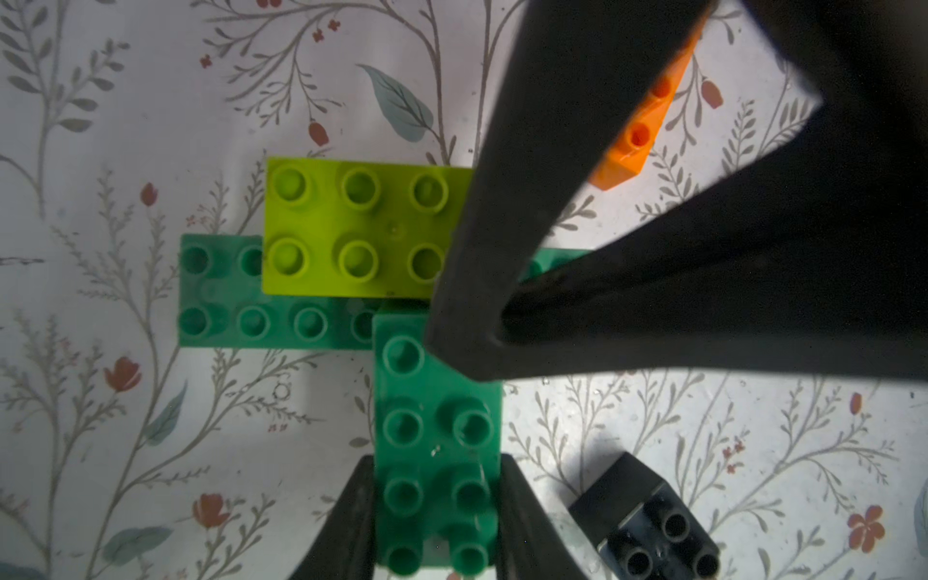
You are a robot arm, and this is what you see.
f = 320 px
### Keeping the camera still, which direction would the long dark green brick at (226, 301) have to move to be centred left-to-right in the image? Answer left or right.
right

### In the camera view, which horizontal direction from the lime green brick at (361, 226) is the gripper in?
right

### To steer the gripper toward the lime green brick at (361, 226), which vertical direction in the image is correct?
up

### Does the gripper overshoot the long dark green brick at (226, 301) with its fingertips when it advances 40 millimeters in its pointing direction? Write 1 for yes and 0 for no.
1

